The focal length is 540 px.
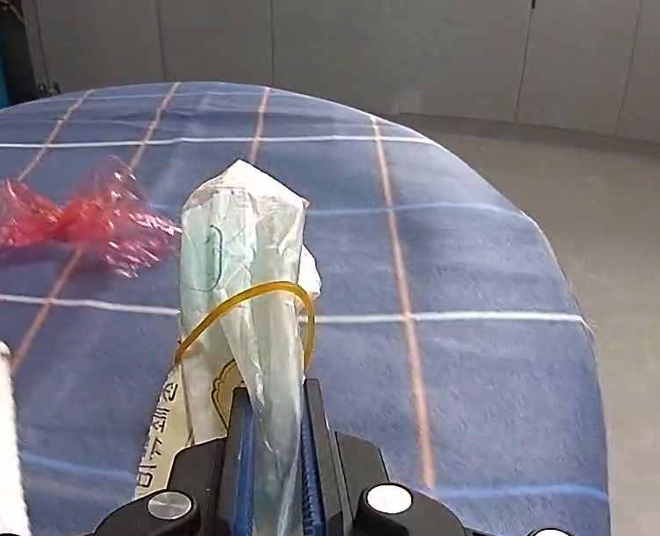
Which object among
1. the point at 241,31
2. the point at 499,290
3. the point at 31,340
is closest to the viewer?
the point at 31,340

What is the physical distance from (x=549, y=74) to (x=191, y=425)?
1924 millimetres

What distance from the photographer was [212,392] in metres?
0.131

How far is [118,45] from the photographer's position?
65.29 inches

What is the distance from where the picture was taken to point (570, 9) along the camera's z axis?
1559mm

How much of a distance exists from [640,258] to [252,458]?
155.6 cm

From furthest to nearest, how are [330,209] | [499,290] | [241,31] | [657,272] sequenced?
[241,31] → [657,272] → [330,209] → [499,290]

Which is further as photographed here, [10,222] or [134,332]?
[10,222]

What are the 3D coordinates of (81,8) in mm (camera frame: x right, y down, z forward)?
(-831, -901, 1561)

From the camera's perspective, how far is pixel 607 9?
154.4 cm

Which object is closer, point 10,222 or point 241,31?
point 10,222

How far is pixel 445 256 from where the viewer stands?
293mm

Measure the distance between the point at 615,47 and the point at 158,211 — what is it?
189.1cm

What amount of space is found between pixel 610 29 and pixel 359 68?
0.928 meters

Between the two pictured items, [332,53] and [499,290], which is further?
[332,53]

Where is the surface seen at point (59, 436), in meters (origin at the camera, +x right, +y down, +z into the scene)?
(-0.108, 0.069, 0.192)

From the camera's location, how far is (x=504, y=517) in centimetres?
17.1

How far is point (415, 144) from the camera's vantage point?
1.308 ft

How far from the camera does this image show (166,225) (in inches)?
11.28

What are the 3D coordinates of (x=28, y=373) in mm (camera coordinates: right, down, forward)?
(-137, 49, 217)

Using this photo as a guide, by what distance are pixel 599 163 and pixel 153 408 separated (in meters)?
1.974

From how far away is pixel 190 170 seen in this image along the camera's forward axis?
0.369m

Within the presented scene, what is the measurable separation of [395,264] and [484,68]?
65.22 inches
